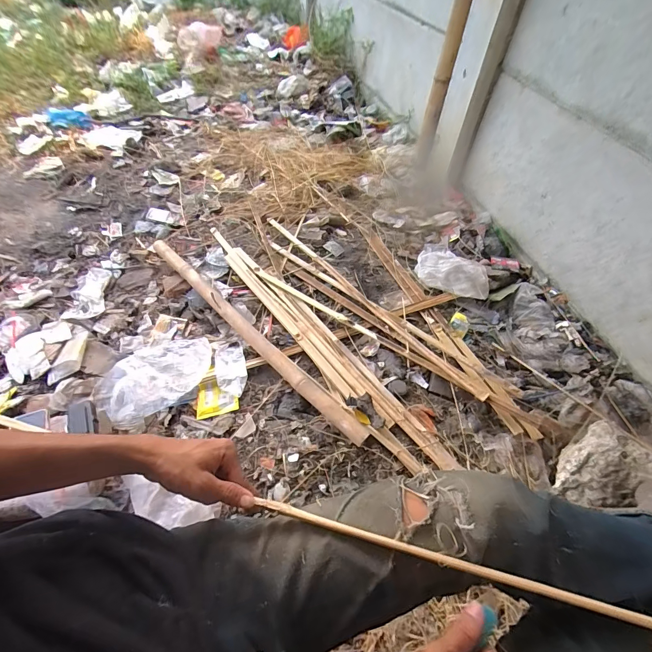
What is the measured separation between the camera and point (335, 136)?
158.5cm

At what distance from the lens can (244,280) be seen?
3.564 ft

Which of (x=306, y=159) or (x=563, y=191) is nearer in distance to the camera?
(x=563, y=191)

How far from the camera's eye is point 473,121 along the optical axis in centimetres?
123.7

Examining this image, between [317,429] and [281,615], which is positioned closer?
[281,615]

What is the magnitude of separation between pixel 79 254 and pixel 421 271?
111.3 centimetres

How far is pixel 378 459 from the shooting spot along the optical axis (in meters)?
0.76

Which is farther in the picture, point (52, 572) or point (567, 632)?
point (567, 632)

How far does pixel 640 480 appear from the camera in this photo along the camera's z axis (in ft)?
2.17

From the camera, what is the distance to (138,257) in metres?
1.12

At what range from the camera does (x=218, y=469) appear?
0.42 meters

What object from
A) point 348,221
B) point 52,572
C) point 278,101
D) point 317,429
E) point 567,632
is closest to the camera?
point 52,572

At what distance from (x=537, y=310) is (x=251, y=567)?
0.99 meters

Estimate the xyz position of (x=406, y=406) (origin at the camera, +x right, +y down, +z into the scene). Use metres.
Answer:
(0.194, 0.194, 0.840)

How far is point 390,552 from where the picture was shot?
15.39 inches

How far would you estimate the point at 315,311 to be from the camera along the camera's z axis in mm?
1021

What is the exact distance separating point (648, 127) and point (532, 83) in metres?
0.40

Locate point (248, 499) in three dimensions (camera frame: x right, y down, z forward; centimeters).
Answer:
(-9.0, 20.1, 40.2)

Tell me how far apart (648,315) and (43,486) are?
1160 mm

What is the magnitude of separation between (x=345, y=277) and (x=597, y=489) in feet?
2.60

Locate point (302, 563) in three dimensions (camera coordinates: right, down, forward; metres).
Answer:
(-0.026, 0.263, 0.385)

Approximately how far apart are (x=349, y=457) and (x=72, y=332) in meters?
0.82

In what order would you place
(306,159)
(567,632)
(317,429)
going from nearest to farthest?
1. (567,632)
2. (317,429)
3. (306,159)
